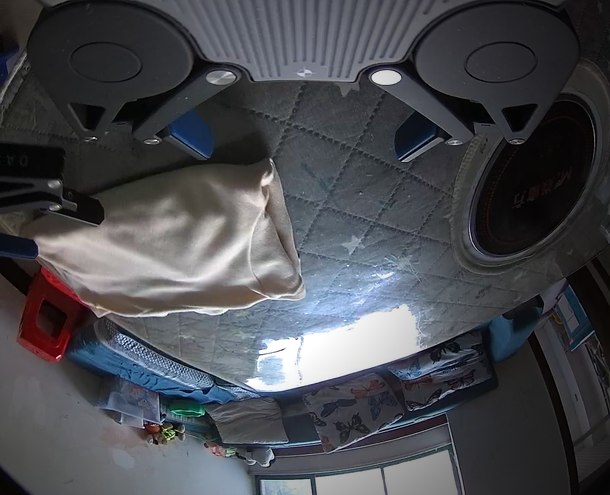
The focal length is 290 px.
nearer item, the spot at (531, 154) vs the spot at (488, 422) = the spot at (531, 154)
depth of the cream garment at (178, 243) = 0.210 meters
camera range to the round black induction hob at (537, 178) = 0.233 meters
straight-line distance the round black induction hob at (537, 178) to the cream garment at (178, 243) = 0.368 meters
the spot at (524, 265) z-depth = 0.347 meters
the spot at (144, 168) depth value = 0.190 meters
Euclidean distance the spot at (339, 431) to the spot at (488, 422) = 1.054 meters
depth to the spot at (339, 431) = 1.526 meters
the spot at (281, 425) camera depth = 1.736 meters
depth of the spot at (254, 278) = 0.247 meters
